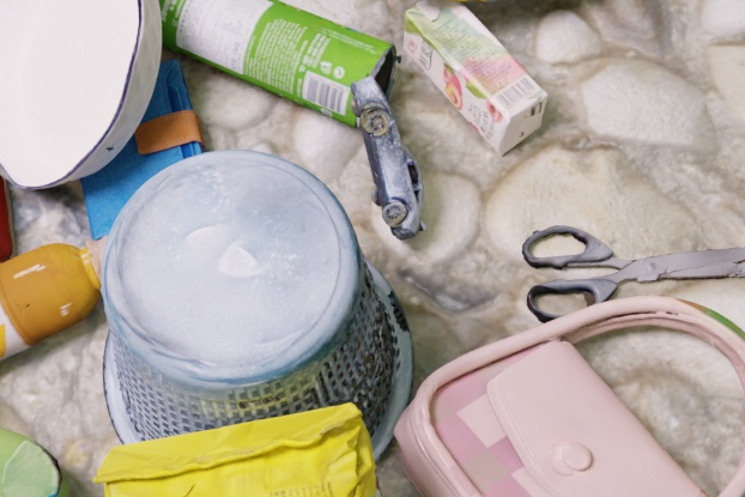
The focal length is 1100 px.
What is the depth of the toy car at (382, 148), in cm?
78.5
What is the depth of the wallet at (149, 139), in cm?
86.5
